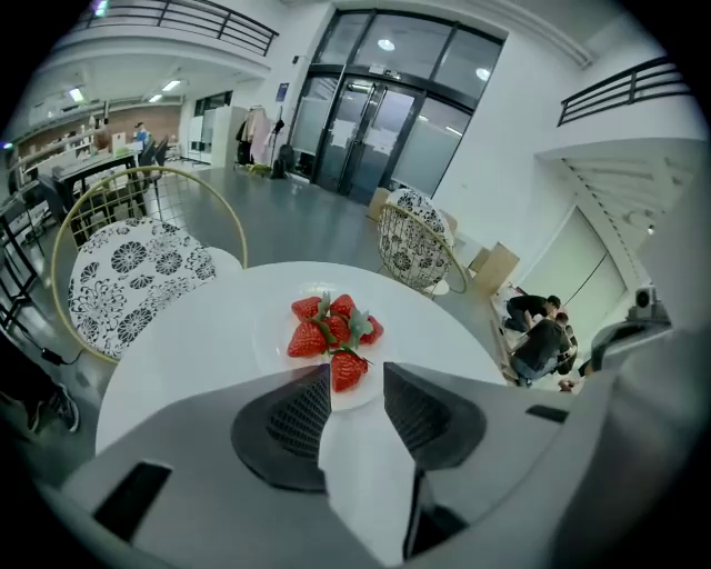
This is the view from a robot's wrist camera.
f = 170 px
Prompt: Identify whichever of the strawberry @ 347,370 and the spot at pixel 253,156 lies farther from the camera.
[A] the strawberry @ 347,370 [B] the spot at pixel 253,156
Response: [B] the spot at pixel 253,156

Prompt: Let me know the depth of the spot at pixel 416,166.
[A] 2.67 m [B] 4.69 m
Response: [A] 2.67 m

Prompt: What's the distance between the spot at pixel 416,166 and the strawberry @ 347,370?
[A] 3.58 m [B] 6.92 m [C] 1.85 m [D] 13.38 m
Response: [A] 3.58 m

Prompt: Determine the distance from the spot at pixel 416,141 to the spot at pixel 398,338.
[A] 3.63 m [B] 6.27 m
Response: [A] 3.63 m

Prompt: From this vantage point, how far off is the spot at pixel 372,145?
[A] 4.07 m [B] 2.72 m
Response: [B] 2.72 m

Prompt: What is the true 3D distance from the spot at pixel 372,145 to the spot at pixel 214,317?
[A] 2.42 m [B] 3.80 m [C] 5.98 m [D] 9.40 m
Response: [B] 3.80 m

